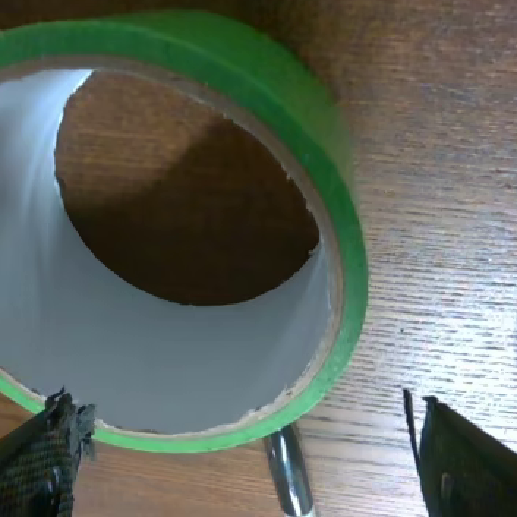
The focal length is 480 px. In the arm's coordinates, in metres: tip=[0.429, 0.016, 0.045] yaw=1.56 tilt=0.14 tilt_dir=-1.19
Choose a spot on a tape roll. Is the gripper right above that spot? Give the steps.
Tape roll: pixel (201, 377)
Where the gripper would land: (254, 395)
Offset right in the picture ≈ -0.015 m
Offset up in the picture ≈ -0.009 m, ignoring height (the point only appears above the landing spot because of the viewpoint)
Picture right, in the arm's axes = (cos(yaw), sin(yaw)) = (cos(1.56), sin(1.56)) = (0.011, 1.000)
Picture up, in the arm's axes = (-sin(yaw), cos(yaw)) = (-1.000, 0.011)
Move = offset right × picture right + offset up × picture up = -0.015 × (0.011, 1.000) + (-0.009) × (-1.000, 0.011) = (0.009, -0.015) m
Target = tip + move = (0.429, 0.016) + (0.009, -0.015) = (0.438, 0.001) m
Length of the move = √(0.009² + (-0.015)²) = 0.017 m
Lined up (within 0.02 m)? 0.017 < 0.02, so yes
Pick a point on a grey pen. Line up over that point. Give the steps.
Grey pen: pixel (281, 444)
Where the gripper would land: (254, 395)
Offset right in the picture ≈ 0.005 m
Offset up in the picture ≈ -0.060 m
Picture right, in the arm's axes = (cos(yaw), sin(yaw)) = (cos(1.56), sin(1.56)) = (0.011, 1.000)
Picture up, in the arm's axes = (-sin(yaw), cos(yaw)) = (-1.000, 0.011)
Move = offset right × picture right + offset up × picture up = 0.005 × (0.011, 1.000) + (-0.060) × (-1.000, 0.011) = (0.060, 0.004) m
Target = tip + move = (0.429, 0.016) + (0.060, 0.004) = (0.489, 0.020) m
Length of the move = √(0.060² + 0.004²) = 0.060 m
Already lined up (within 0.02 m)? 0.060 ≥ 0.02, so no
